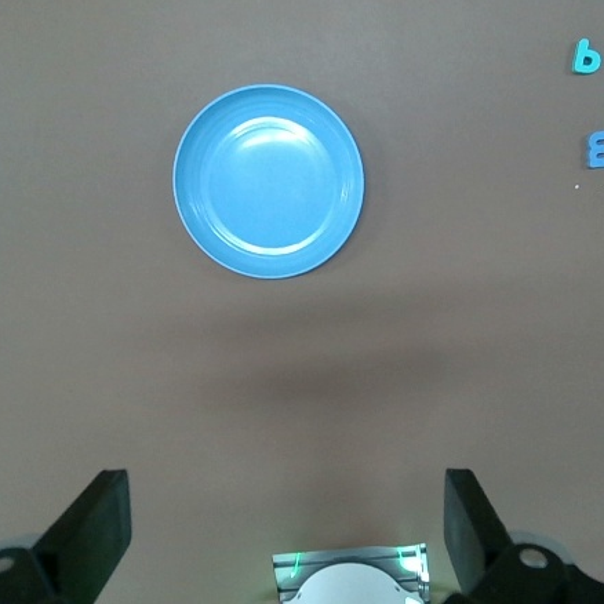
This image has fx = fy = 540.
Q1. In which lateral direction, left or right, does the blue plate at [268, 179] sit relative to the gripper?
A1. Left.

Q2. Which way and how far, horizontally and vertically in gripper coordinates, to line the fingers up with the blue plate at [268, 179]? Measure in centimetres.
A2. 4.8 centimetres to the left and 13.1 centimetres up.

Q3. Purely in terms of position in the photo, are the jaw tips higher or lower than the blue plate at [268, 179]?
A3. Lower.

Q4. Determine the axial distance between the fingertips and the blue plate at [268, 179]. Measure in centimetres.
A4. Around 41.6 centimetres.

